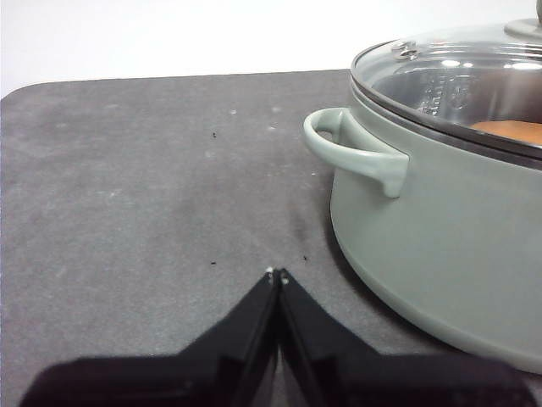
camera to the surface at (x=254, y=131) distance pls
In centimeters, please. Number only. 50.8
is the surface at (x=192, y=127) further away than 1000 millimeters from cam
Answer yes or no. no
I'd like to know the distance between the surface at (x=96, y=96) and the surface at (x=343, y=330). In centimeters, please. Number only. 64.0
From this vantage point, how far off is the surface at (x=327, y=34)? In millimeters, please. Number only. 704
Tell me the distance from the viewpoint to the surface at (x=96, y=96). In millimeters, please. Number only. 615
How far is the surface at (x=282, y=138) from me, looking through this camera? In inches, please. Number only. 19.2
